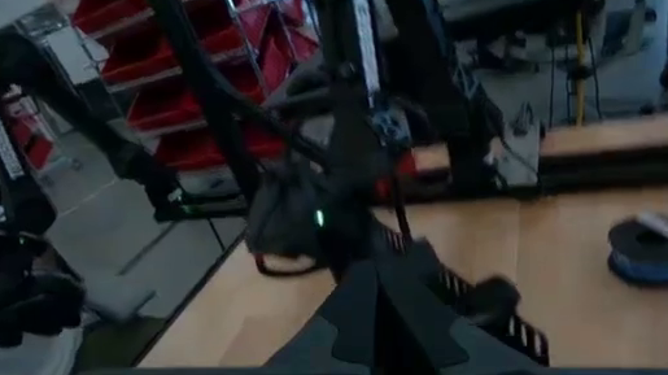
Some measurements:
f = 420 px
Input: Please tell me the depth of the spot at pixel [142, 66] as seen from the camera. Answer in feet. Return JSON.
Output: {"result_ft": 7.9}
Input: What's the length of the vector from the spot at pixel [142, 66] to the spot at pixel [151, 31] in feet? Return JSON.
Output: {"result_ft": 0.7}
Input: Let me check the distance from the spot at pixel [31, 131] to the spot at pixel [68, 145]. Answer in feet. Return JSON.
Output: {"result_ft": 1.0}
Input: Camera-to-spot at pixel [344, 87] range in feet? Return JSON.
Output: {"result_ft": 1.2}
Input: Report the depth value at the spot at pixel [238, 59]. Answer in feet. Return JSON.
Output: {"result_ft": 7.4}
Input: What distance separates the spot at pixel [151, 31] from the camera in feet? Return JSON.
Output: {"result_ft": 7.9}
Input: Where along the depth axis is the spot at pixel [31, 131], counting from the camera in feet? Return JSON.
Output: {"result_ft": 11.5}
